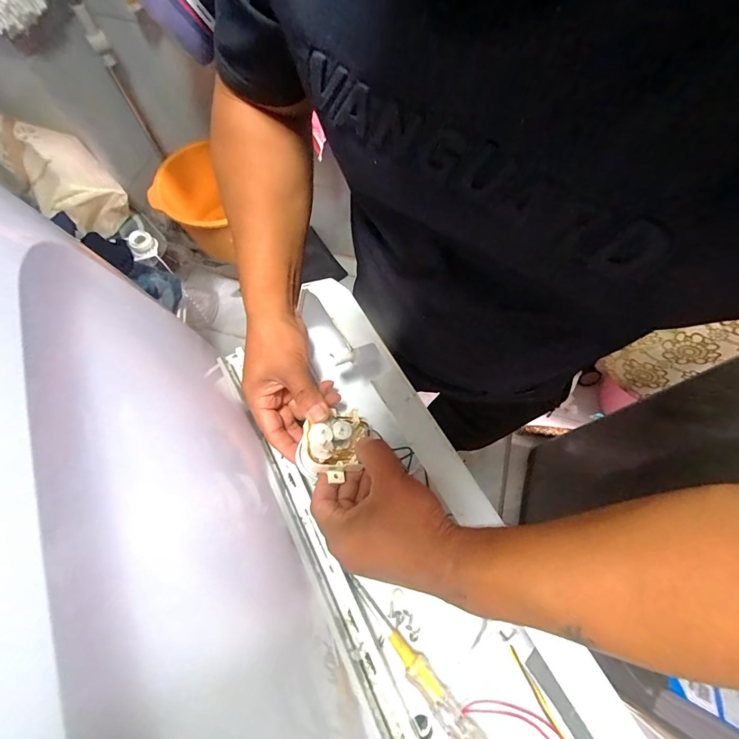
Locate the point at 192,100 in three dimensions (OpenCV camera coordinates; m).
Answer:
(-0.463, -0.705, 0.958)

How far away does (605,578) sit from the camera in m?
0.192

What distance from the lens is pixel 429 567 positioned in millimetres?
237

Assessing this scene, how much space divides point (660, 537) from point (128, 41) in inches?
47.25

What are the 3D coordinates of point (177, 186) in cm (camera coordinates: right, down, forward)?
(-55.8, -53.3, 106.3)

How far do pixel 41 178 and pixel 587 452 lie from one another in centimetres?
148.0

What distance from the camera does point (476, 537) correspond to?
0.245m

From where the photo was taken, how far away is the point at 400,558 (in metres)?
0.244

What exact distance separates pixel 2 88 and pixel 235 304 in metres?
0.756

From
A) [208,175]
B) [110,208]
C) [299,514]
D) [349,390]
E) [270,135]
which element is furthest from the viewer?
[208,175]

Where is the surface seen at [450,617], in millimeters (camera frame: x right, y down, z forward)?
(77, 236, 347)

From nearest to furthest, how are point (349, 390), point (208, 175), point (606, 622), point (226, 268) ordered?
point (606, 622) → point (349, 390) → point (208, 175) → point (226, 268)

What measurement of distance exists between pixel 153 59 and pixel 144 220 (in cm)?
43.2

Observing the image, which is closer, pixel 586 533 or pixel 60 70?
pixel 586 533

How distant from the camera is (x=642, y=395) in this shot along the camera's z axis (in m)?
0.820

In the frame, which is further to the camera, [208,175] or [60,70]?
[208,175]

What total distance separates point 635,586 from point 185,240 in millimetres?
1407

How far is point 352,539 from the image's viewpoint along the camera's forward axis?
0.265 m

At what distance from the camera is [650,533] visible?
7.56 inches

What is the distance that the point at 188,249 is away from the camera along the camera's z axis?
4.099 ft

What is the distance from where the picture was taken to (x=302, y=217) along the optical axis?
0.373 meters

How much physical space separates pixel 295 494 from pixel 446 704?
0.219 metres

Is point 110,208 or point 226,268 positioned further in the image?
point 226,268
